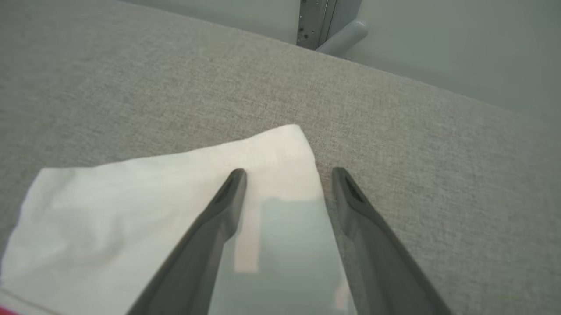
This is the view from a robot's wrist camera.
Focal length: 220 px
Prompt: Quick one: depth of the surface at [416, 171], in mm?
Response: 112 mm.

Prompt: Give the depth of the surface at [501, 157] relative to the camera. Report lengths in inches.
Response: 4.7 in.

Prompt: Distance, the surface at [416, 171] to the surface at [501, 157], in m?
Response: 0.057 m.

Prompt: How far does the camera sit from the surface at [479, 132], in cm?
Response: 12.6 cm.

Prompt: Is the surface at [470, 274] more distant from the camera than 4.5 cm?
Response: Yes.

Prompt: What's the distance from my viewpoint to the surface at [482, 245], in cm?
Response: 9.4 cm.

